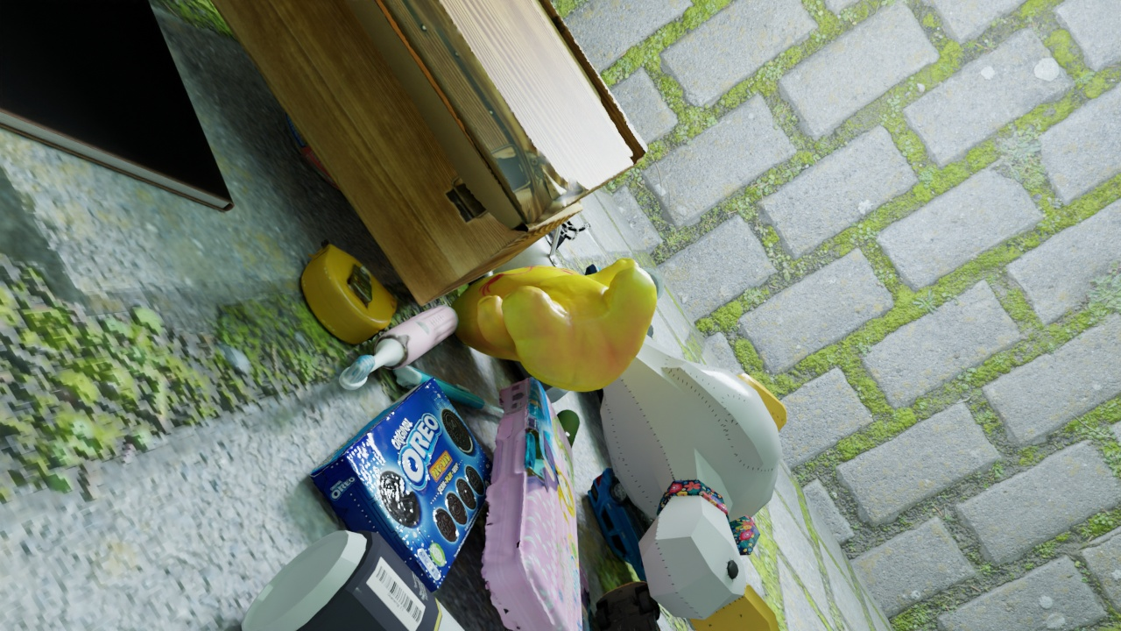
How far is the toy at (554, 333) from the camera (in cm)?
63.1
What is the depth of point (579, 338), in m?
0.789
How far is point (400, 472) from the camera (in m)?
0.448
